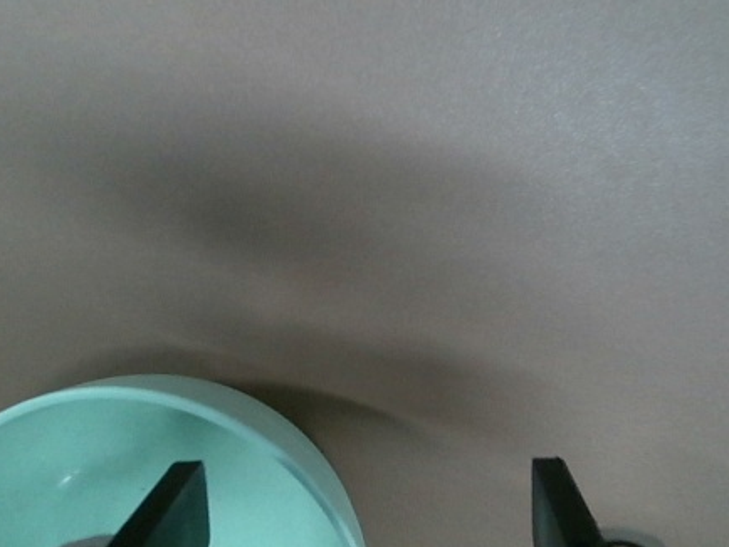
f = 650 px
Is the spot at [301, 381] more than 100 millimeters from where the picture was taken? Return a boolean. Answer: true
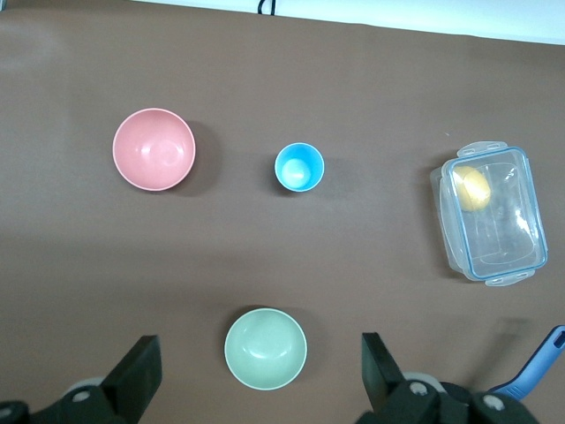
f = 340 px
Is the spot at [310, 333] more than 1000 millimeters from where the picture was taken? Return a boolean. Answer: false
